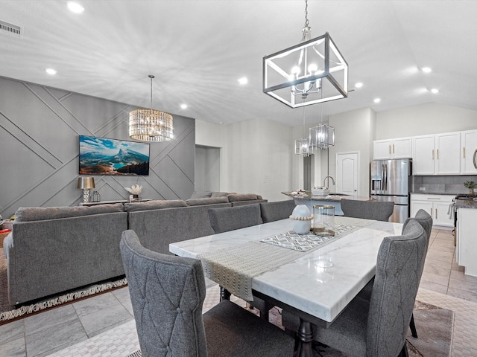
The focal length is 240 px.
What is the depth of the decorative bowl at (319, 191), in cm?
391.3
